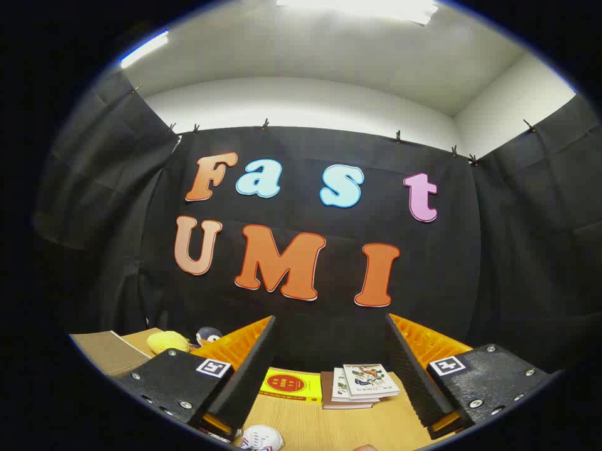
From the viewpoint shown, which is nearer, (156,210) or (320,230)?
(320,230)

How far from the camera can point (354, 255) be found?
2.653 ft

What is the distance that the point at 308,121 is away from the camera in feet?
4.817

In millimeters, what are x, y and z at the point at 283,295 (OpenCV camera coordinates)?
(-78, 327, 802)

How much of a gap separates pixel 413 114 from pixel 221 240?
211.8 centimetres

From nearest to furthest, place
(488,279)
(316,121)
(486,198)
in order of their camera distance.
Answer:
(488,279)
(486,198)
(316,121)

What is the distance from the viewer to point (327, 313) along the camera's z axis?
2.459 ft

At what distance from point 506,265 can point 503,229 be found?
20.3cm

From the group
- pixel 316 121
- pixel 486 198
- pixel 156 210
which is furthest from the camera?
pixel 316 121

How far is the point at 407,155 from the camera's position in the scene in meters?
0.952

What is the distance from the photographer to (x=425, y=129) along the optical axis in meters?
1.513

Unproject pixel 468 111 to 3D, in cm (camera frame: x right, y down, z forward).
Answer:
(175.2, -151.3, 134.5)

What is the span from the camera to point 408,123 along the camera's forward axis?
152.4 cm

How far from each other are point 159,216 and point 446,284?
1.613 meters

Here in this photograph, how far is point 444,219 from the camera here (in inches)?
31.41

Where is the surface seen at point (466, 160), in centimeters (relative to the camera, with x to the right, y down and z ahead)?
(96.6, -47.1, 87.7)

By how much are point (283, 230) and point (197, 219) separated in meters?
0.503

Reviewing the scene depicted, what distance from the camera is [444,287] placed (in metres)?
0.697

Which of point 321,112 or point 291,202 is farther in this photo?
point 321,112

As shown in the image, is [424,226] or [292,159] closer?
[424,226]

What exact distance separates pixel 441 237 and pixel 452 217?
14.6cm

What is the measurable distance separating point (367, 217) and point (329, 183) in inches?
9.94

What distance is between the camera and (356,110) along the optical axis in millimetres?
1537
